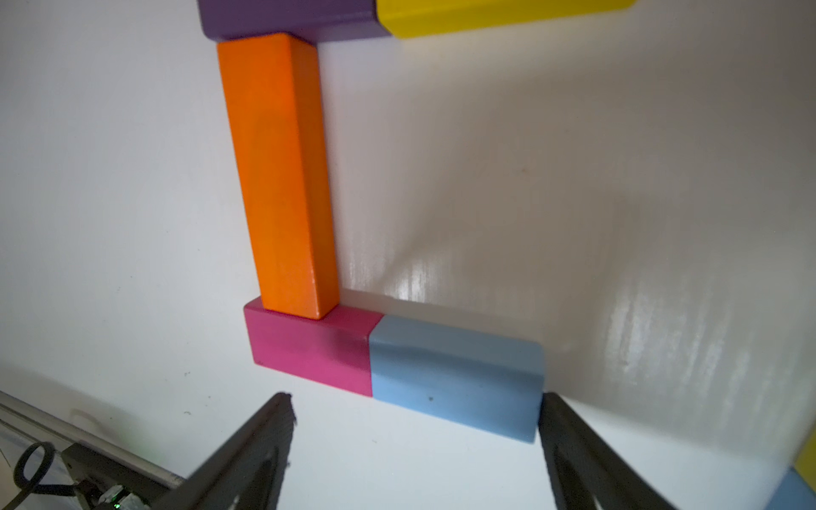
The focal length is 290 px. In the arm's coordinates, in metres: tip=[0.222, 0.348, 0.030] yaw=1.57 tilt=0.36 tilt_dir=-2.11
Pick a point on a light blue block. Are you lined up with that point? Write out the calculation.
Light blue block: at (455, 375)
Where the gripper would land: (420, 394)
Gap right in the picture: about 0.012 m
Gap up in the picture: about 0.011 m
Picture right, in the arm's axes = (cos(yaw), sin(yaw)) = (cos(1.57), sin(1.57)) = (0.001, 1.000)
Picture up, in the arm's axes = (-sin(yaw), cos(yaw)) = (-1.000, 0.001)
Move = gap right * picture right + gap up * picture up = 0.012 * (0.001, 1.000) + 0.011 * (-1.000, 0.001) = (-0.011, 0.012) m
Goal = tip + move = (0.222, 0.348) + (-0.011, 0.012) = (0.211, 0.360) m
Length of the move = sqrt((-0.011)^2 + 0.012^2) = 0.016 m
Lined up (within 0.02 m)? 0.016 < 0.02, so yes
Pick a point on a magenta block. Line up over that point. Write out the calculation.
Magenta block: at (309, 344)
Where the gripper would land: (420, 394)
Gap right in the picture: about -0.047 m
Gap up in the picture: about 0.009 m
Picture right, in the arm's axes = (cos(yaw), sin(yaw)) = (cos(1.57), sin(1.57)) = (0.001, 1.000)
Picture up, in the arm's axes = (-sin(yaw), cos(yaw)) = (-1.000, 0.001)
Move = gap right * picture right + gap up * picture up = -0.047 * (0.001, 1.000) + 0.009 * (-1.000, 0.001) = (-0.009, -0.047) m
Goal = tip + move = (0.222, 0.348) + (-0.009, -0.047) = (0.213, 0.301) m
Length of the move = sqrt((-0.009)^2 + (-0.047)^2) = 0.048 m
Lined up before the move (within 0.02 m)? 0.048 >= 0.02, so no
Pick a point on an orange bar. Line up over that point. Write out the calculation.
Orange bar: at (278, 176)
Where the gripper would land: (420, 394)
Gap right in the picture: about -0.052 m
Gap up in the picture: about 0.071 m
Picture right, in the arm's axes = (cos(yaw), sin(yaw)) = (cos(1.57), sin(1.57)) = (0.001, 1.000)
Picture up, in the arm's axes = (-sin(yaw), cos(yaw)) = (-1.000, 0.001)
Move = gap right * picture right + gap up * picture up = -0.052 * (0.001, 1.000) + 0.071 * (-1.000, 0.001) = (-0.071, -0.052) m
Goal = tip + move = (0.222, 0.348) + (-0.071, -0.052) = (0.151, 0.296) m
Length of the move = sqrt((-0.071)^2 + (-0.052)^2) = 0.088 m
Lined up before the move (within 0.02 m)? 0.088 >= 0.02, so no
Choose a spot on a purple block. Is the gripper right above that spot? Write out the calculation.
Purple block: at (287, 17)
Where the gripper would land: (420, 394)
Gap right in the picture: about -0.041 m
Gap up in the picture: about 0.113 m
Picture right, in the arm's axes = (cos(yaw), sin(yaw)) = (cos(1.57), sin(1.57)) = (0.001, 1.000)
Picture up, in the arm's axes = (-sin(yaw), cos(yaw)) = (-1.000, 0.001)
Move = gap right * picture right + gap up * picture up = -0.041 * (0.001, 1.000) + 0.113 * (-1.000, 0.001) = (-0.113, -0.041) m
Goal = tip + move = (0.222, 0.348) + (-0.113, -0.041) = (0.109, 0.307) m
Length of the move = sqrt((-0.113)^2 + (-0.041)^2) = 0.120 m
Lined up (within 0.02 m)? 0.120 >= 0.02, so no
